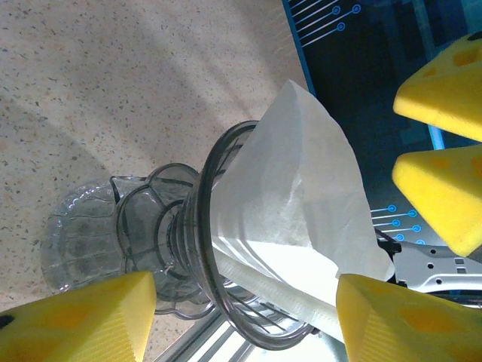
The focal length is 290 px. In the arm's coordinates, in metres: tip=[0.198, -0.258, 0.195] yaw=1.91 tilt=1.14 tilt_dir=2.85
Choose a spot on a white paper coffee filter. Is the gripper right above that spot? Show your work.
White paper coffee filter: pixel (301, 189)
Where the gripper would land: (216, 288)
Offset right in the picture ≈ 0.015 m
Offset up in the picture ≈ 0.034 m
Picture right, in the arm's axes = (cos(yaw), sin(yaw)) = (cos(1.91), sin(1.91)) = (-0.333, 0.943)
Picture up, in the arm's axes = (-sin(yaw), cos(yaw)) = (-0.943, -0.333)
Move = offset right × picture right + offset up × picture up = 0.015 × (-0.333, 0.943) + 0.034 × (-0.943, -0.333) = (-0.037, 0.003) m
Goal = tip + move = (0.198, -0.258) + (-0.037, 0.003) = (0.161, -0.255) m
Distance to move = √((-0.037)² + 0.003²) = 0.037 m
Lined up (within 0.02 m)? 0.037 ≥ 0.02, so no
